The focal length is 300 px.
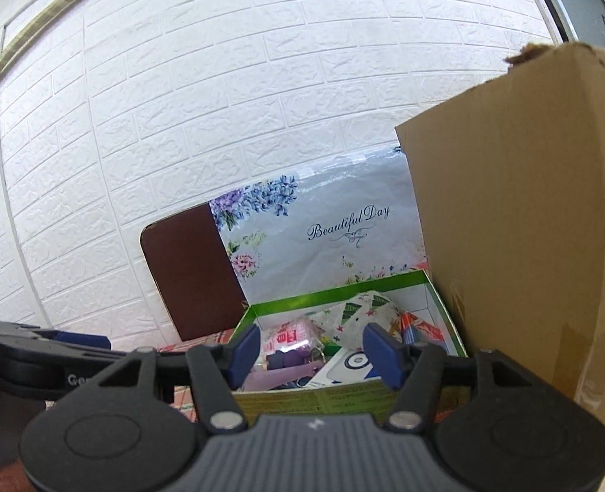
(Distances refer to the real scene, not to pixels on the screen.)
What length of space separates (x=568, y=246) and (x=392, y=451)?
101mm

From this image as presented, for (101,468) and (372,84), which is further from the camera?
(372,84)

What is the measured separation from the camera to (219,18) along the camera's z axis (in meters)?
0.481

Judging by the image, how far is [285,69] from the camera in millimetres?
525

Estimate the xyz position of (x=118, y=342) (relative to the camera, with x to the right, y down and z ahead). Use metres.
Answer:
(-0.430, 0.216, 0.582)

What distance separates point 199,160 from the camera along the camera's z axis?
540 millimetres

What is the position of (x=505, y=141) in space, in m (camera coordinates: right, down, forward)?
(0.094, -0.051, 0.113)

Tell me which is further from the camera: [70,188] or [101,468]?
[70,188]

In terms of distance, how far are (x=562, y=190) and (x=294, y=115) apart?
0.533 m

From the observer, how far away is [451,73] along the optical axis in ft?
1.852

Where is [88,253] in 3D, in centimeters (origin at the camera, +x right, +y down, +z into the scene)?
(-46.5, 0.9, 53.8)

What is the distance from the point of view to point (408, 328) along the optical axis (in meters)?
0.313

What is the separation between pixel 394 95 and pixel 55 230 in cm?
79.9

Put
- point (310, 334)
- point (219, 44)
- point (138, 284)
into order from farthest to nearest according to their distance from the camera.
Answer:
1. point (138, 284)
2. point (219, 44)
3. point (310, 334)

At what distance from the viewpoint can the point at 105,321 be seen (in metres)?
0.570

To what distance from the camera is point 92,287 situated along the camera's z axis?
0.552 meters

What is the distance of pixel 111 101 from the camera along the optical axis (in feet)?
1.589

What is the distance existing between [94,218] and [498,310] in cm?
68.1

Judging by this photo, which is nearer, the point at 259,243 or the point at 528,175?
the point at 528,175

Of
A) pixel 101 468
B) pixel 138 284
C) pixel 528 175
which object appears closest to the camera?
pixel 101 468

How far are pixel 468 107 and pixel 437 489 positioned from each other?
0.572 ft

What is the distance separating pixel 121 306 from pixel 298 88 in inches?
23.03

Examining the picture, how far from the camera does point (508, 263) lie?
0.145 meters
